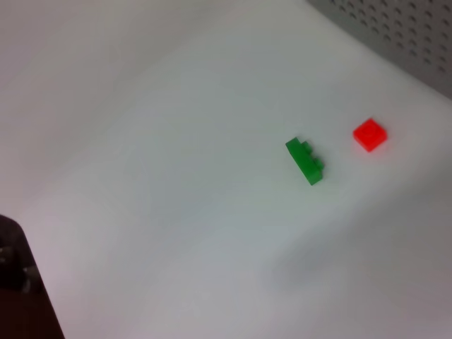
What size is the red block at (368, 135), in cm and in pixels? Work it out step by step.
True size ≈ 1.7 cm
Endpoints: (360, 144), (379, 125)
Apparent size = sqrt((379 - 360)^2 + (144 - 125)^2) = 27 px
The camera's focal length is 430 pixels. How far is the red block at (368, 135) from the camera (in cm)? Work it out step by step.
Depth = focal length * true size / apparent size = 430 * 1.7 / 27 = 27.1 cm
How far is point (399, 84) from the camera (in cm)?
30.1
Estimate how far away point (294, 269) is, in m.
0.282
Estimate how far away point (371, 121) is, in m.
0.289
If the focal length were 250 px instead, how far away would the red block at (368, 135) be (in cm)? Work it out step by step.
Depth = focal length * true size / apparent size = 250 * 1.7 / 27 = 15.7 cm
